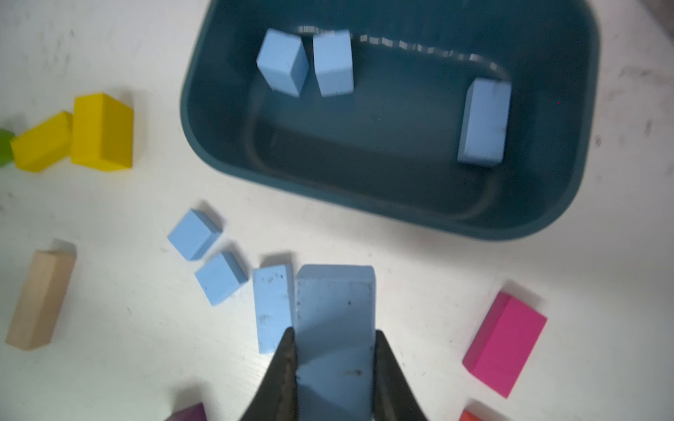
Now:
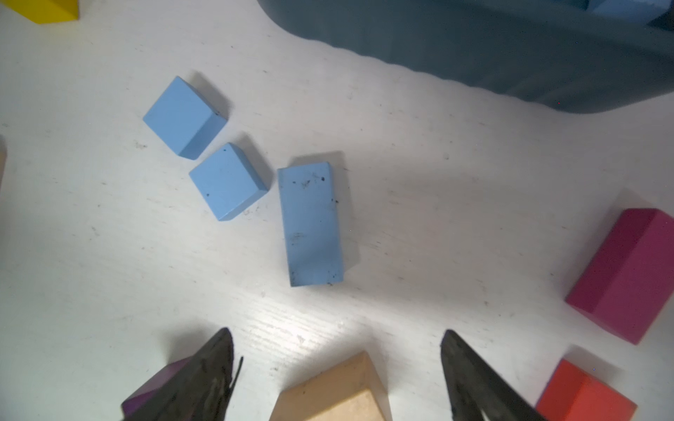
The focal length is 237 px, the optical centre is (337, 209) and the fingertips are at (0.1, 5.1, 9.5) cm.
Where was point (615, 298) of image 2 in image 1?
[487, 361]
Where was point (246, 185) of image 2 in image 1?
[231, 281]
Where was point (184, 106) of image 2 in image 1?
[193, 229]
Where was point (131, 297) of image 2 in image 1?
[151, 360]
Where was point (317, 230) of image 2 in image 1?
[277, 313]
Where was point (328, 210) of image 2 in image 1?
[284, 298]
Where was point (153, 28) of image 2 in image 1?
[177, 173]
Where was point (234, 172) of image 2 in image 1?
[223, 272]
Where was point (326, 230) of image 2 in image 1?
[283, 313]
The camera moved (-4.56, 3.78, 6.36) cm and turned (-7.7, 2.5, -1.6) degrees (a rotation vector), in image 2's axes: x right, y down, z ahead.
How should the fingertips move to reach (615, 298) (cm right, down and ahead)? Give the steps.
Match in image 1: (487, 361)
Lens distortion: small
Corrected for the turn = (487, 361) rotated by (7.7, -2.5, 1.6) degrees = (459, 320)
Shift in x = 459 - 615 = -156 px
Pixels from centre = 459 - 337 = 122 px
Depth = (focal length × move right - pixels from centre × move ahead) / shift = (237 × (-4.56) - 122 × 6.36) / (-156) = (-1080.72 - 775.92) / (-156) = -1856.64 / (-156) = 11.9 cm
Right of the camera ≈ 14.0 cm
Down from the camera ≈ 4.2 cm
Offset = (right, down, depth) - fingertips = (14.0, 4.2, 11.9) - (0.1, 5.1, 9.5) = (13.9, -0.9, 2.4) cm
Would closing now pinch that exact spot? no
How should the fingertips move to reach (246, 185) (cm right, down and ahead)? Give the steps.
Match in image 1: (231, 281)
Lens distortion: small, but non-square pixels can throw off triangulation
Depth by eye ≈ 12.7 cm
Right of the camera = (x - centre x) × depth / focal length = (246 - 337) × 12.7 / 237 = -4.9 cm
Down from the camera = (y - centre y) × depth / focal length = (185 - 209) × 12.7 / 237 = -1.3 cm
Offset = (right, down, depth) - fingertips = (-4.9, -1.3, 12.7) - (0.1, 5.1, 9.5) = (-5.0, -6.4, 3.2) cm
Would closing now pinch that exact spot? no
